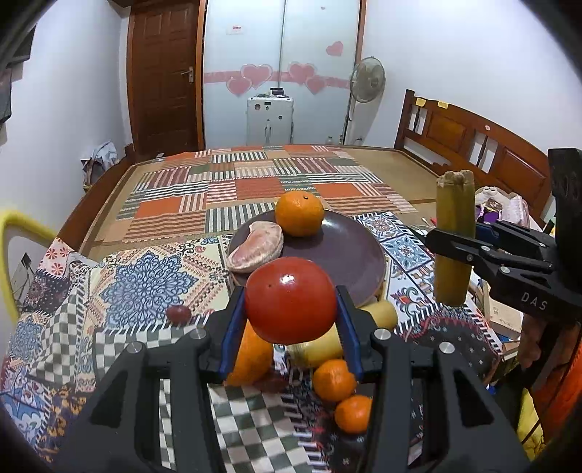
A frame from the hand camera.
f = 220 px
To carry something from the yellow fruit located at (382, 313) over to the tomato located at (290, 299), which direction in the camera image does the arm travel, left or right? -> left
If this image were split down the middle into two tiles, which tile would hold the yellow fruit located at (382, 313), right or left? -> right
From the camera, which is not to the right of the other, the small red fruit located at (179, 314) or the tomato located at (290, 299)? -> the small red fruit
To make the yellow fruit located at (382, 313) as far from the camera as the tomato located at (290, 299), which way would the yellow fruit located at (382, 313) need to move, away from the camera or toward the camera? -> toward the camera
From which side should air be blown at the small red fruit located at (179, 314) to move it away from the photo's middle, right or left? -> right
